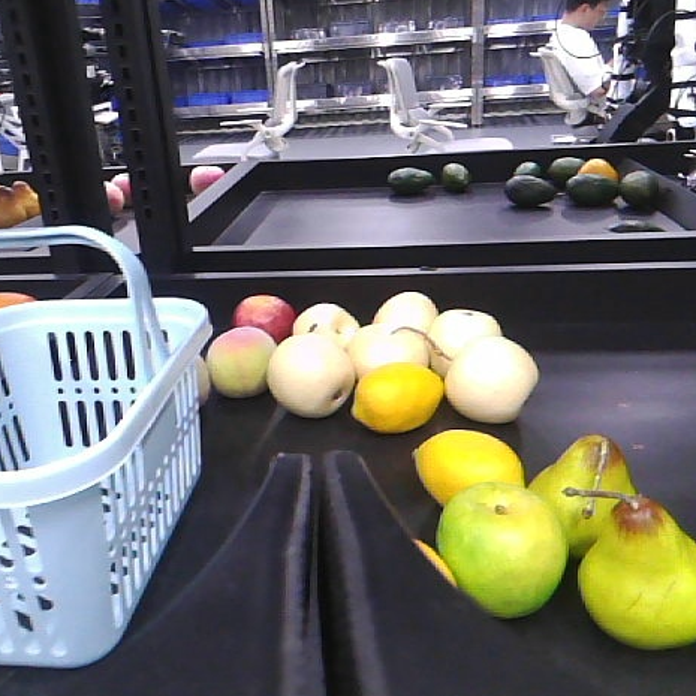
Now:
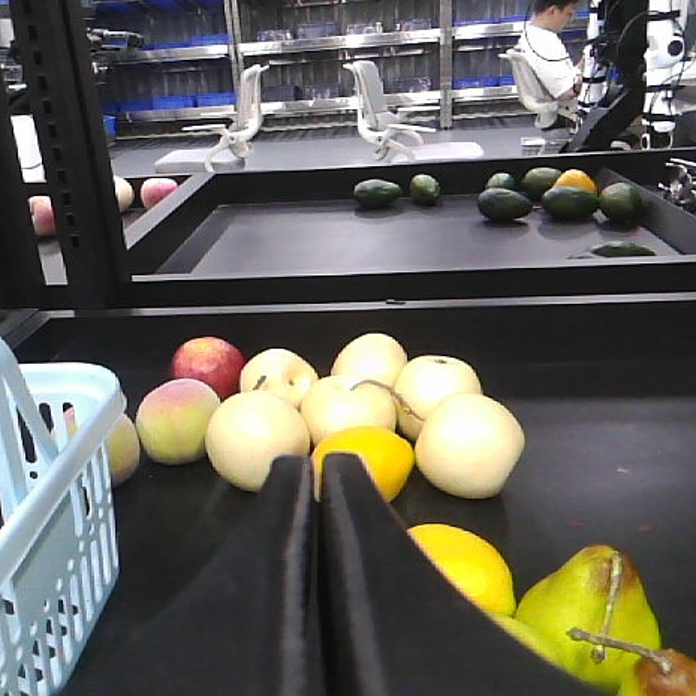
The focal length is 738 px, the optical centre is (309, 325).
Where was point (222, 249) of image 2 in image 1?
[268, 228]
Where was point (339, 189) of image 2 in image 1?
[373, 177]
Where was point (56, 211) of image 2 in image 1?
[133, 187]
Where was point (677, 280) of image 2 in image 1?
[684, 252]
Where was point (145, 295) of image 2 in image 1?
[206, 262]
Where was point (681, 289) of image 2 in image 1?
[688, 261]
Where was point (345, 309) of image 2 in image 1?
[382, 274]
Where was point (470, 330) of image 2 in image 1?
[495, 291]
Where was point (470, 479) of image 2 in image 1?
[490, 405]
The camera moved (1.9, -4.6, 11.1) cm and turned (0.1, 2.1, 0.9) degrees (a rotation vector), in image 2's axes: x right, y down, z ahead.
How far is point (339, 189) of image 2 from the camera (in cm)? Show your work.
In image 1: (373, 177)
Lens distortion: small
With the camera's turn undone = (373, 177) rotated by (-0.1, -2.1, -0.9) degrees = (343, 178)
Parallax in y = 178 - 189 = -11 px
Pixels from centre = 178 - 325 = -147 px
Depth = (focal length · move down - pixels from centre · move ahead) / parallax = (738 · (-4.6) - (-147) · 11.1) / (-11) = (-3394.8 - (-1631.7)) / (-11) = -1763.1 / (-11) = 160.3 cm
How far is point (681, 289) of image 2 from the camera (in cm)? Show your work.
In image 1: (688, 261)
Lens distortion: small
With the camera's turn undone = (688, 261) rotated by (-0.1, -2.1, -0.9) degrees = (653, 258)
Parallax in y = 258 - 289 = -31 px
Pixels from centre = 258 - 325 = -67 px
Depth = (focal length · move down - pixels from centre · move ahead) / parallax = (738 · (-4.6) - (-67) · 11.1) / (-31) = (-3394.8 - (-743.7)) / (-31) = -2651.1 / (-31) = 85.5 cm
